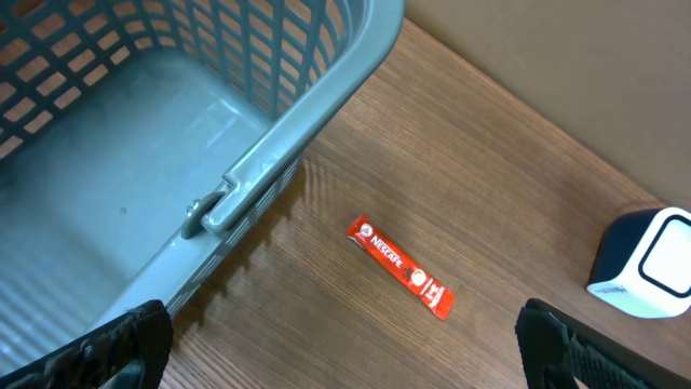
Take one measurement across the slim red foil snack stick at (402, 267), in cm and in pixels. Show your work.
Actual size ≈ 15.6 cm
Edge pixels: (353, 222), (449, 309)
Size in the image = √((449 − 353)² + (309 − 222)²) = 130 px
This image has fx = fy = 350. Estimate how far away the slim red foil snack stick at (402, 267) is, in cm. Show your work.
Distance = focal length × actual size / size in the image = 350 × 15.6 / 130 = 42.0 cm
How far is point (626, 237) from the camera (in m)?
0.433
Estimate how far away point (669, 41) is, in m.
0.352
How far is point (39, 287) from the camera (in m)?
0.348
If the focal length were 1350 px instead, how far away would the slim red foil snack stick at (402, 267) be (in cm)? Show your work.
Distance = focal length × actual size / size in the image = 1350 × 15.6 / 130 = 162.0 cm
